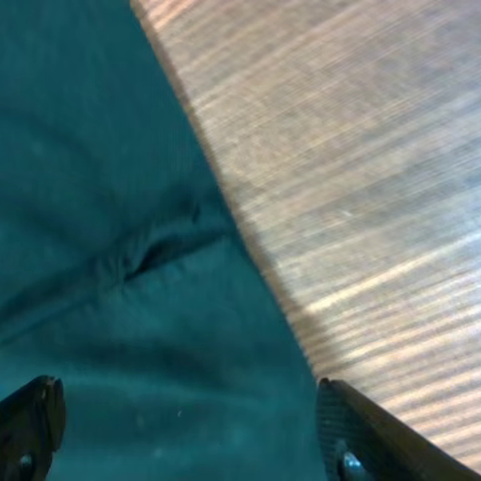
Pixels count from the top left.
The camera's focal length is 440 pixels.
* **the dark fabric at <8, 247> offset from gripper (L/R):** 83 mm left
